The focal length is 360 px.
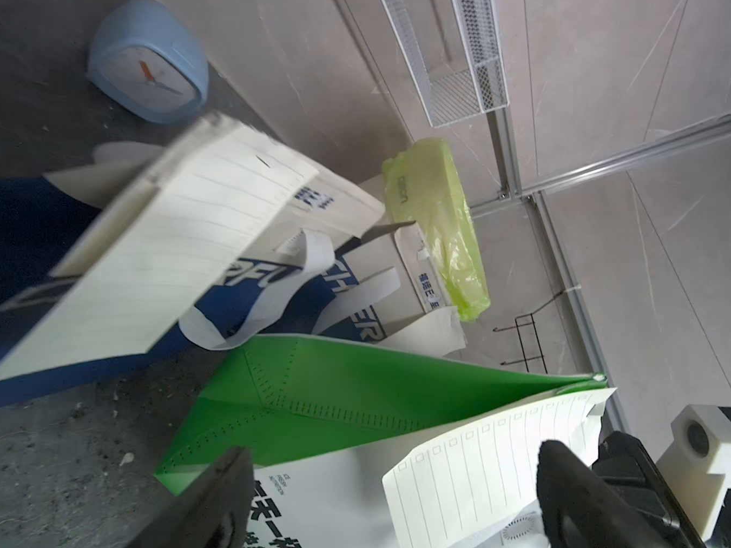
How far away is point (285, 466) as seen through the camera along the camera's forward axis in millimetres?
221

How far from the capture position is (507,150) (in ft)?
2.623

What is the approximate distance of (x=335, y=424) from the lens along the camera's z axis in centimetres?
23.5

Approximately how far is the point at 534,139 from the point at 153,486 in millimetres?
863

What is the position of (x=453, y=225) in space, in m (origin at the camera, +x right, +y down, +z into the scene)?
(0.122, -0.062, 0.483)

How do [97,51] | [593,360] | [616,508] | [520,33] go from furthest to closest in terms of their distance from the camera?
[593,360] → [520,33] → [97,51] → [616,508]

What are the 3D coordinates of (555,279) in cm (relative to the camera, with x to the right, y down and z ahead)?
(47.2, 1.3, 85.9)

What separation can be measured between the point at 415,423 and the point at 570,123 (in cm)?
78.8

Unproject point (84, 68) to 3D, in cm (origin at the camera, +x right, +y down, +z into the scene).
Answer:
(-27.9, -19.3, 38.2)

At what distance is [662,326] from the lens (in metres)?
0.729

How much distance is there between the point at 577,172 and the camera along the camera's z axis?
0.895m

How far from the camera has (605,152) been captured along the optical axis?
0.843m

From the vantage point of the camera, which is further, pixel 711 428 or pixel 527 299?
pixel 527 299

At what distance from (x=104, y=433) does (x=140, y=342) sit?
0.177 meters

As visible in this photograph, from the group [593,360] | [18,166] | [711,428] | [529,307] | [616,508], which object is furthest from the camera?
[529,307]

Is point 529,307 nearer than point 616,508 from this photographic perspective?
No

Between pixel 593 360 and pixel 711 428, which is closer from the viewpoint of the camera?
pixel 711 428

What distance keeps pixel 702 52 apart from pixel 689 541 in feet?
2.615

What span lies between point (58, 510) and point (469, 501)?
0.296m

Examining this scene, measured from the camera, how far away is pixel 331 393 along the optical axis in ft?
0.813

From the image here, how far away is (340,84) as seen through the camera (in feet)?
2.129

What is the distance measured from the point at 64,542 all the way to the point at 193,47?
1.396 feet

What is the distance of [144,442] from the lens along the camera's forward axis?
351 millimetres
